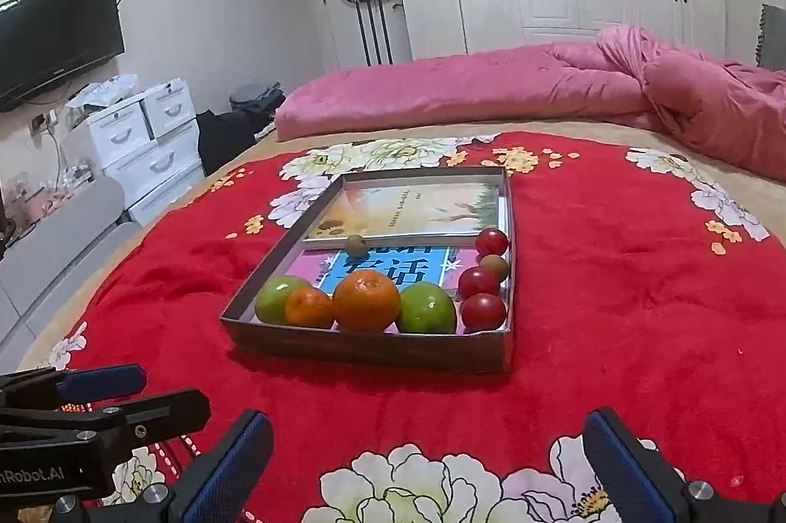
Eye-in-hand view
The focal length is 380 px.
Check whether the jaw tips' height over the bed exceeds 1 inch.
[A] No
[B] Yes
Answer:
B
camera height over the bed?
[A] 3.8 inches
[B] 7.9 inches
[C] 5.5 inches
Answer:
B
